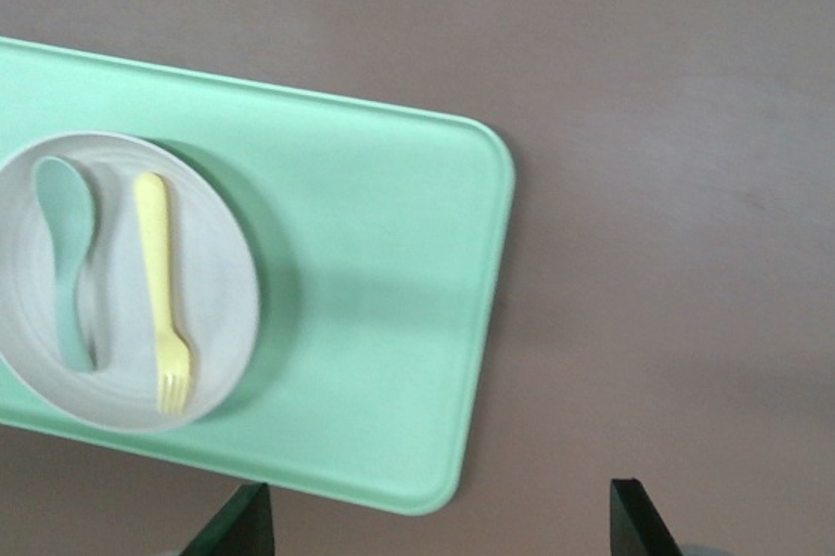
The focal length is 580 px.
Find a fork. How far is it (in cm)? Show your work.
Location: (158, 287)
Edge pixels: (151, 173), (178, 416)
Span in the image = √((178 − 151)² + (416 − 173)²) = 244 px
Actual span ≈ 16.4 cm
Depth = focal length × actual span ÷ span in the image = 580 × 16.4 ÷ 244 = 39.0 cm
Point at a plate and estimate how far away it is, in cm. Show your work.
Location: (224, 302)
Edge pixels: (130, 137), (130, 431)
Span in the image = 431 − 137 = 294 px
Actual span ≈ 20.1 cm
Depth = focal length × actual span ÷ span in the image = 580 × 20.1 ÷ 294 = 39.7 cm
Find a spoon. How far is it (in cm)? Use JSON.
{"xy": [64, 265], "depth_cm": 36.7}
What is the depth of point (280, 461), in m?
0.402
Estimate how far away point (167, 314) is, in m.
0.380
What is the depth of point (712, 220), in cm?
34.2
